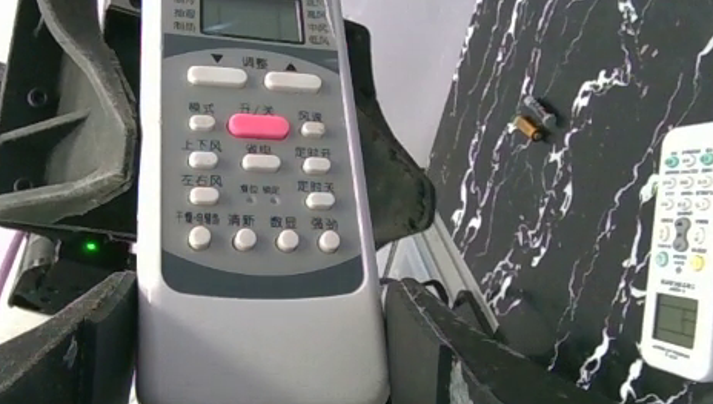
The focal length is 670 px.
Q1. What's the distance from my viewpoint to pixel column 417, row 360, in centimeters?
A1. Maybe 10.9 centimeters.

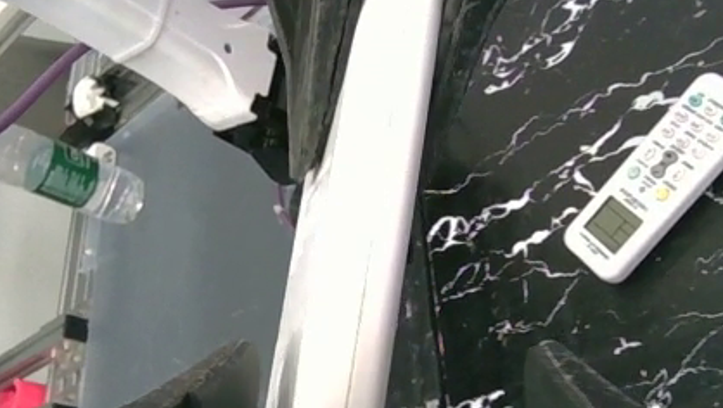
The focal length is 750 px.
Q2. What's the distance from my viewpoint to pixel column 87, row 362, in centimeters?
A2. Maybe 87.9 centimeters.

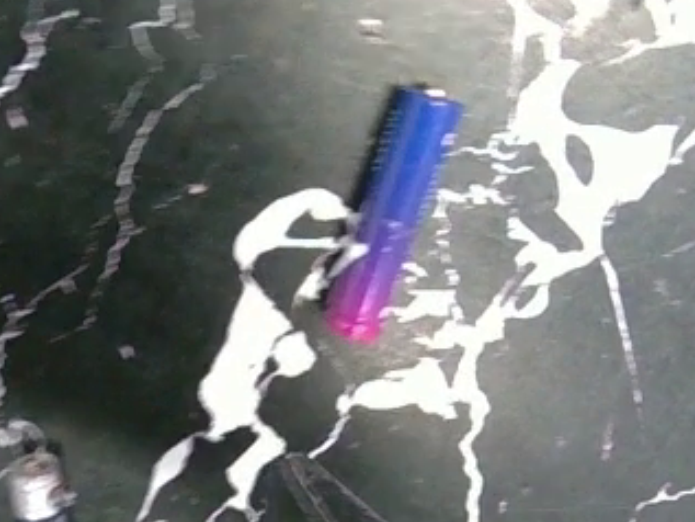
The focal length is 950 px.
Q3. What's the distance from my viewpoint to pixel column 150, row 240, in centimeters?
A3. Maybe 16.7 centimeters.

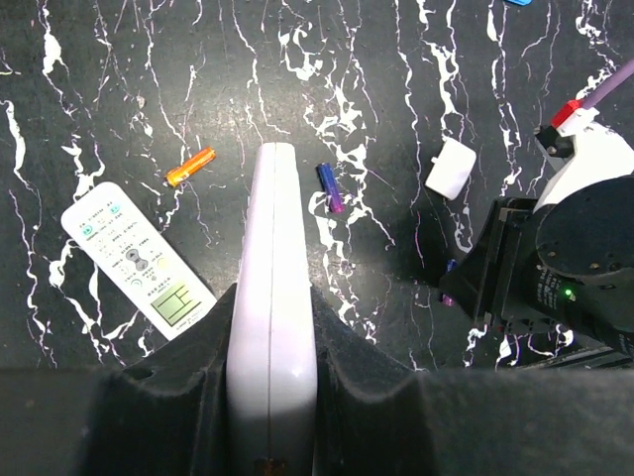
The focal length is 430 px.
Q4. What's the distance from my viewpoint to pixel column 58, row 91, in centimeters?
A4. Maybe 29.7 centimeters.

